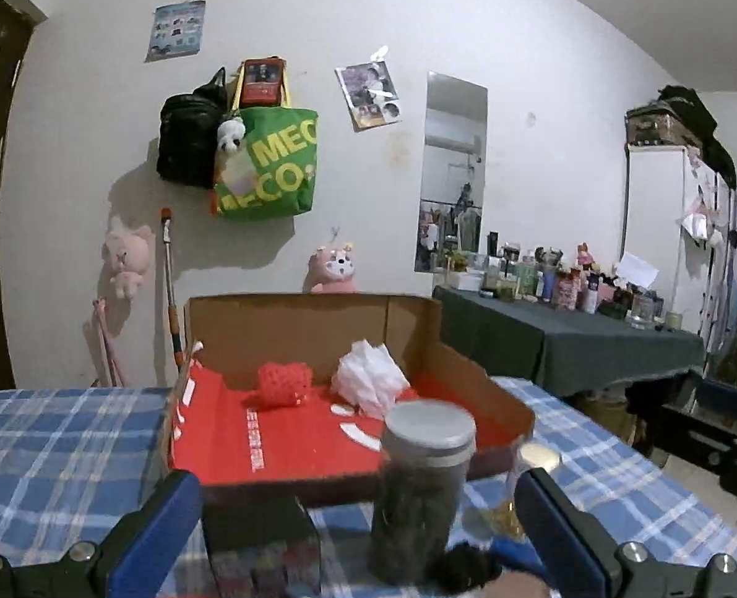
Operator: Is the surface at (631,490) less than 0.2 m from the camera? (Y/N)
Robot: N
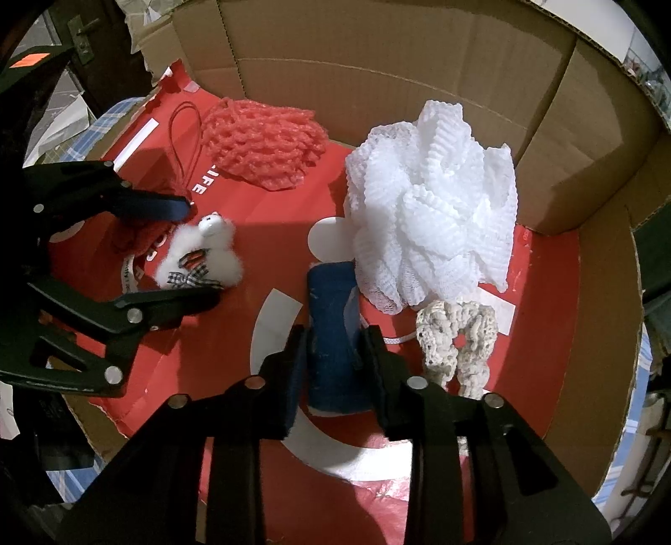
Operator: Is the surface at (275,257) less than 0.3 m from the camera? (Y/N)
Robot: Y
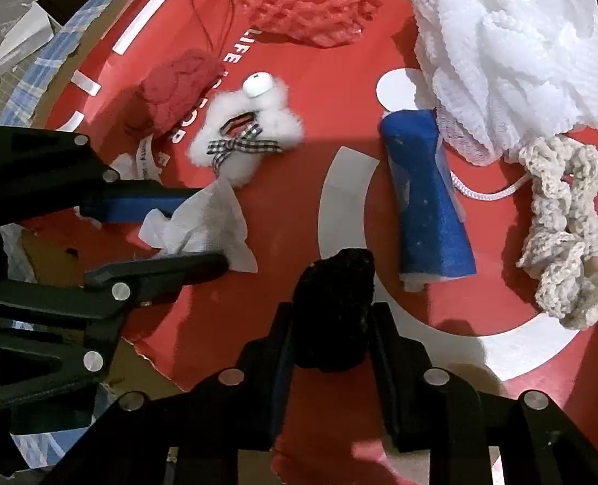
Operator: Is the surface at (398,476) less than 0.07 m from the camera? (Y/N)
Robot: N
